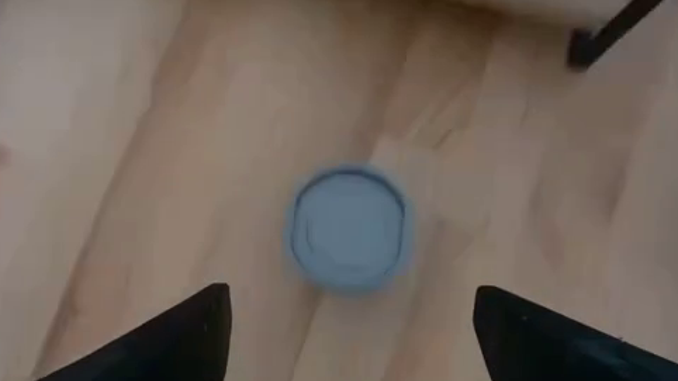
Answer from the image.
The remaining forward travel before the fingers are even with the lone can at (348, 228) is 12.1 cm.
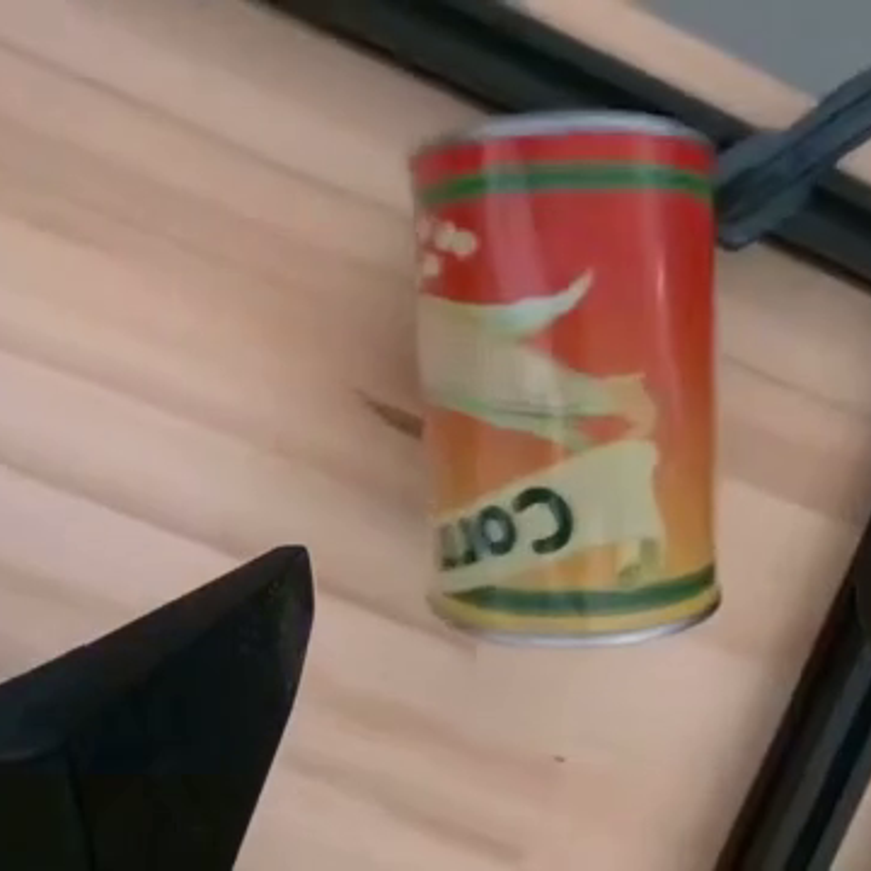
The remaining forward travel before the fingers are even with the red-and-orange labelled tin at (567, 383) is 4.3 cm.
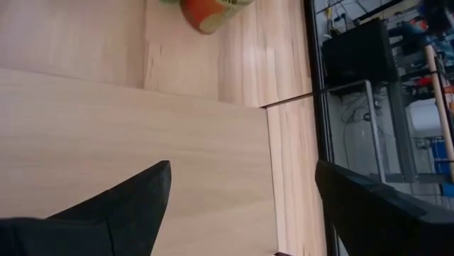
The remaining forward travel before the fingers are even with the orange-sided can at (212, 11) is 23.6 cm.
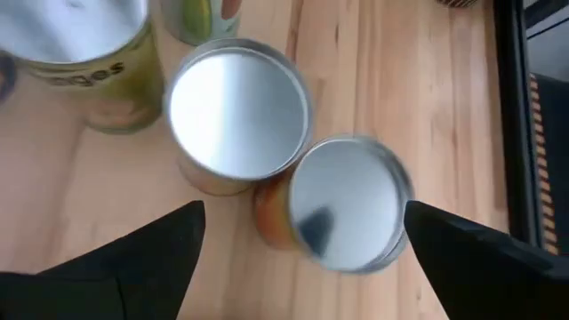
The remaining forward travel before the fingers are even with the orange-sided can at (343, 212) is 2.7 cm.
